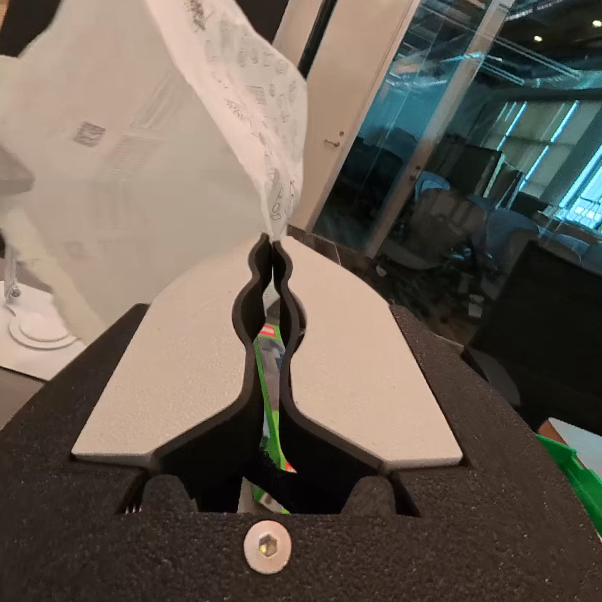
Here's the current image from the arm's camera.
The white stand located at 0,330 is at a depth of 0.502 m.
From the lens, pixel 181,262 is about 0.148 m away.
The camera's distance to pixel 508,463 comes out to 0.068 m.
